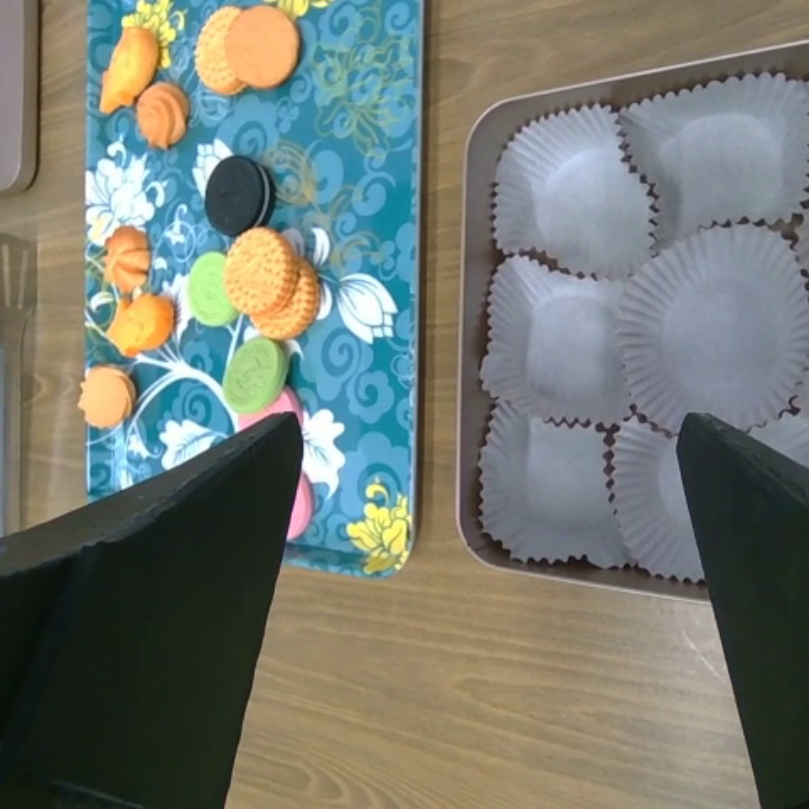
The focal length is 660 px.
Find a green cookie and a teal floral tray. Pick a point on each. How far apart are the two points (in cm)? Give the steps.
Green cookie: pixel (255, 375), depth ~ 36.8 cm
Teal floral tray: pixel (337, 133), depth ~ 35.7 cm
Difference across the image ~ 13.9 cm
Depth difference = 36.8 - 35.7 = 1.1 cm
Straight-line distance = sqrt(difference across the image**2 + depth difference**2) = sqrt(13.9**2 + 1.1**2) = 13.9 cm
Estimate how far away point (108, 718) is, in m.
0.082
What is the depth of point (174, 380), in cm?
41.6
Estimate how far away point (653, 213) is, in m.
0.252
